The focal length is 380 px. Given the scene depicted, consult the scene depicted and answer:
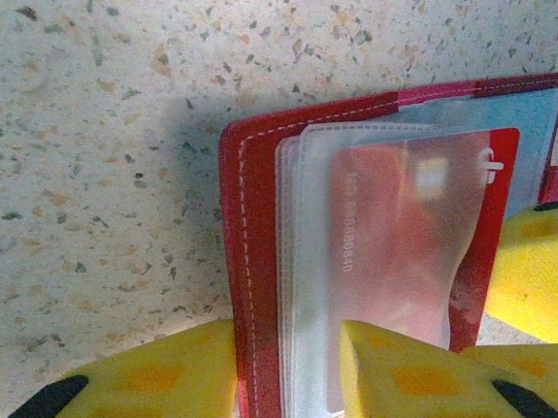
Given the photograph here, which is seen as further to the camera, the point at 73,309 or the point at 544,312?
the point at 544,312

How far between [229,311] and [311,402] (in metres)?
0.034

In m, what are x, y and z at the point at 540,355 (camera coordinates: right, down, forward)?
(0.054, 0.030, 0.078)

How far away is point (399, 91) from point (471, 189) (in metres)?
0.034

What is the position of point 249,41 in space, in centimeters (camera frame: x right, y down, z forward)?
(-0.7, -3.8, 8.4)

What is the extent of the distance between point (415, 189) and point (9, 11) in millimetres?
89

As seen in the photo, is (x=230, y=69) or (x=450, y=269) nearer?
(x=230, y=69)

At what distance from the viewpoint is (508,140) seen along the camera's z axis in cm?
9.4

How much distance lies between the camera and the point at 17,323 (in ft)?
0.261

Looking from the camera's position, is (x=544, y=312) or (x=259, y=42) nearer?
(x=259, y=42)

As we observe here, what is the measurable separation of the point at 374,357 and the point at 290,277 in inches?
1.01

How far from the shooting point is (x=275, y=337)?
0.300ft

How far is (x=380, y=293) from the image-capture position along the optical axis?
10.0cm

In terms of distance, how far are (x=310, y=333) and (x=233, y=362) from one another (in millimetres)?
20

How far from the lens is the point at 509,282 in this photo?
11.8 cm

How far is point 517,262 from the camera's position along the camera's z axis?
0.376 feet

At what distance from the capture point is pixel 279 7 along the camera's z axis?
0.084m

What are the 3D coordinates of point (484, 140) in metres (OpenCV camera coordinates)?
(0.052, -0.017, 0.094)

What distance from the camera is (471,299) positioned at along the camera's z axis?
11.6 centimetres

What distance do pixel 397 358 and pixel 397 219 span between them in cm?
3.5

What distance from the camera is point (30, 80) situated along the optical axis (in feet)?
0.218
